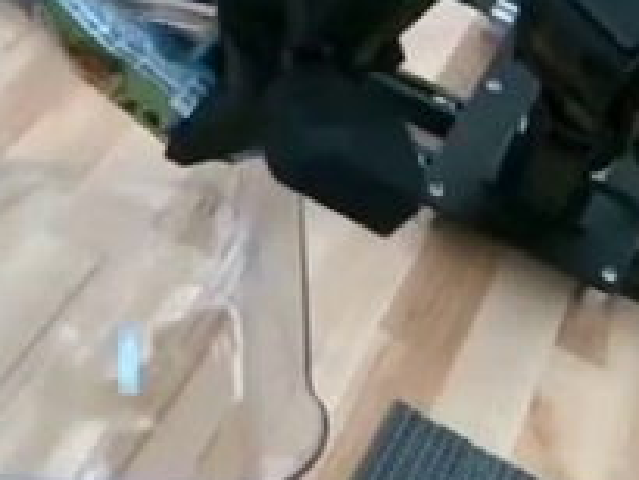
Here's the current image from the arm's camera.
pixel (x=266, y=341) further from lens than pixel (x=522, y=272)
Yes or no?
no
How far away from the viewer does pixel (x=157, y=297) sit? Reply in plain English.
The depth is 51.2 centimetres.
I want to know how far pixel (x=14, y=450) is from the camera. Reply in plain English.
Pixel (x=14, y=450) sits about 44.3 centimetres away.
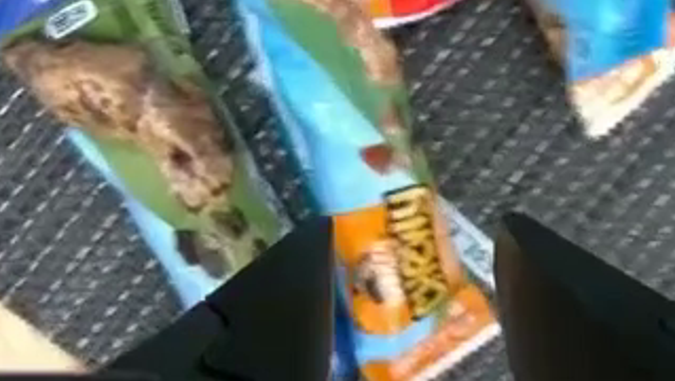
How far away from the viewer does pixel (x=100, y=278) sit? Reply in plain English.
The depth is 17.7 centimetres.
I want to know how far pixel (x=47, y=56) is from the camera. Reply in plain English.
Pixel (x=47, y=56) sits about 14.7 centimetres away.
